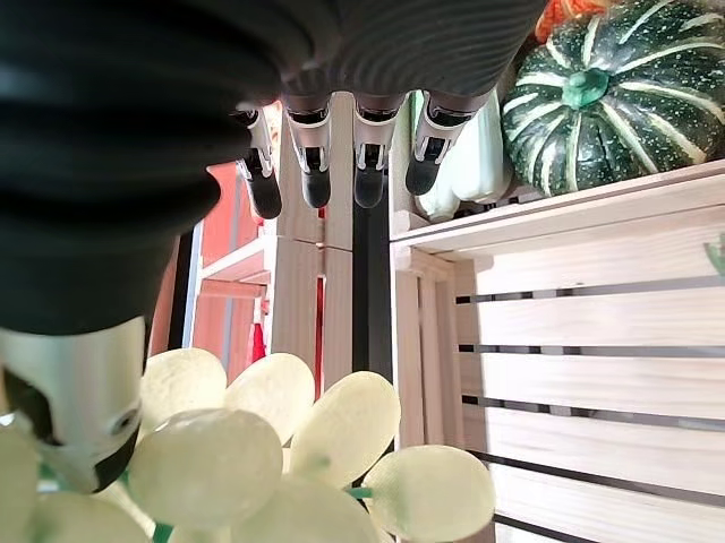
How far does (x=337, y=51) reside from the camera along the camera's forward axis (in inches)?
2.83

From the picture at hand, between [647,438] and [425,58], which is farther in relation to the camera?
[647,438]

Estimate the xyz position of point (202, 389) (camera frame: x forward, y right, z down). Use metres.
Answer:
(0.111, -0.043, 0.031)

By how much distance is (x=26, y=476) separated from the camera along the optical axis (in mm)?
70

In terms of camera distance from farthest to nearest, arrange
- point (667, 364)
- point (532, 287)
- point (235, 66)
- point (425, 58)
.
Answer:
point (532, 287)
point (667, 364)
point (425, 58)
point (235, 66)

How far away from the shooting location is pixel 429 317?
543 millimetres

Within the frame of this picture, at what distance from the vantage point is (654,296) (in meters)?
0.428

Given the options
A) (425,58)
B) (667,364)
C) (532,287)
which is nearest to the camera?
(425,58)

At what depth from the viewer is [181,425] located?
8.3cm

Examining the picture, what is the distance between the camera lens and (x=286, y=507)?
8.7 centimetres

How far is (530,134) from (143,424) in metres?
0.472

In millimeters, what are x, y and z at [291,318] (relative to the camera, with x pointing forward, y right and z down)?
(443, -63, 38)

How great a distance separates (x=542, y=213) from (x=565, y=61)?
16.1cm

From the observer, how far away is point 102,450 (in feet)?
0.241

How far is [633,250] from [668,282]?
2.01 inches

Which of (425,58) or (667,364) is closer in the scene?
(425,58)

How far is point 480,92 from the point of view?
0.304 feet

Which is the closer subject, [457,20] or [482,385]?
[457,20]

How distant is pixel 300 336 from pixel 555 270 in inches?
14.13

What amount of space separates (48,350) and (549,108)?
1.593 feet

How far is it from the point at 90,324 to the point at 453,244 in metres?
0.489

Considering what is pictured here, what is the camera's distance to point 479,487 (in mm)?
115

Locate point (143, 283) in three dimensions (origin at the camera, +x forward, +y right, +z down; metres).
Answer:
(0.065, -0.035, -0.001)
